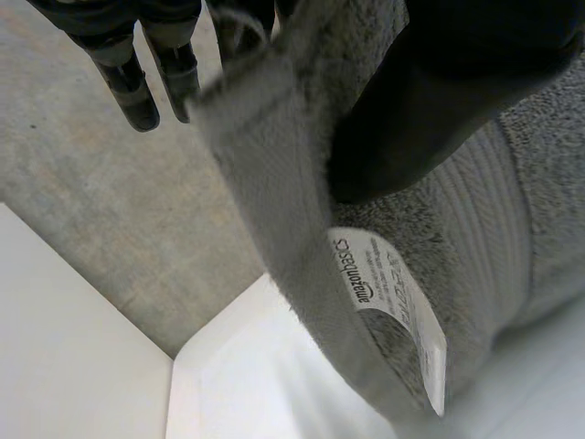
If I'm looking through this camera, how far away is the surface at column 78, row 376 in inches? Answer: 17.9 inches
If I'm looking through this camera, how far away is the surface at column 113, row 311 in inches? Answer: 25.6 inches
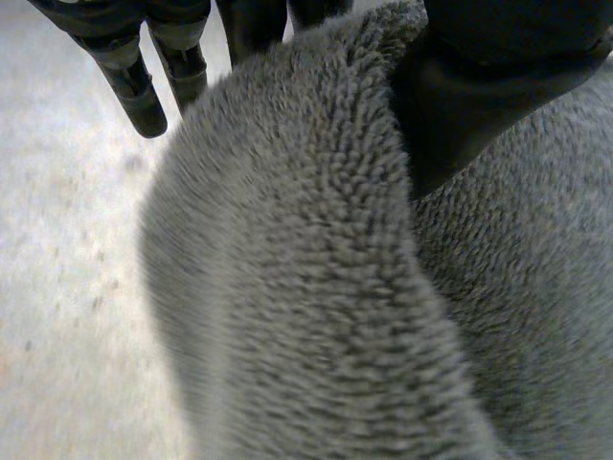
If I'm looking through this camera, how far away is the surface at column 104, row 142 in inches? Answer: 24.0 inches
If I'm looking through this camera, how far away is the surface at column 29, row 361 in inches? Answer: 20.4 inches
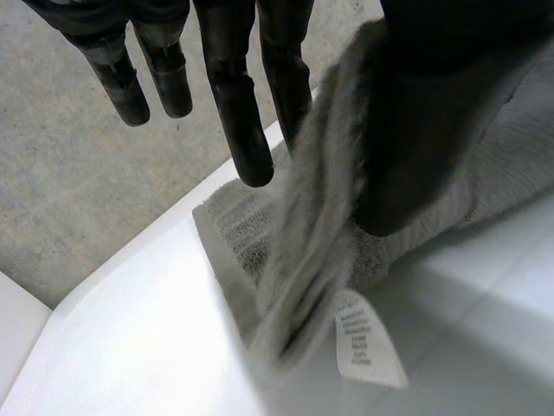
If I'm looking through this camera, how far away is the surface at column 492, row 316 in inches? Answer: 4.6 inches
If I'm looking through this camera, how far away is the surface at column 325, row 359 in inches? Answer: 5.7 inches
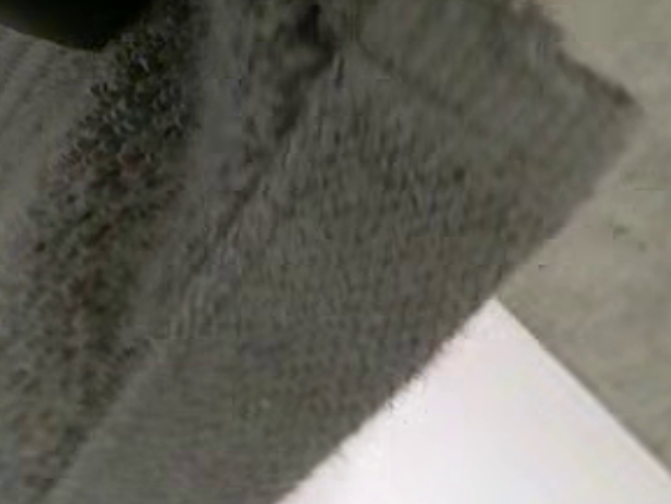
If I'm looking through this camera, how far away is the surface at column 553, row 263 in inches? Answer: 28.8 inches
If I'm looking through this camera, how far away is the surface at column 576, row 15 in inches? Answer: 26.7 inches
